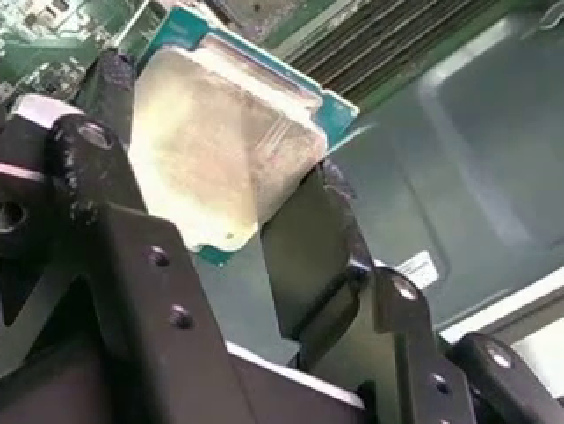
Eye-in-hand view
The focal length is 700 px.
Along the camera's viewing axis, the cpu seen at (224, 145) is 14.5 cm out.
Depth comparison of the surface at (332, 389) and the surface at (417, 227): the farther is the surface at (417, 227).
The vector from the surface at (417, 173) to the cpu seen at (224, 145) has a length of 17.6 cm.
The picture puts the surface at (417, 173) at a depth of 30.7 cm.
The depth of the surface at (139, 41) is 31.6 cm.
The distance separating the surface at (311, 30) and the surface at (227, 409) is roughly 27.3 cm.
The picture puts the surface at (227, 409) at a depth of 7.0 cm.
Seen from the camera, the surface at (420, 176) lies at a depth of 30.4 cm.
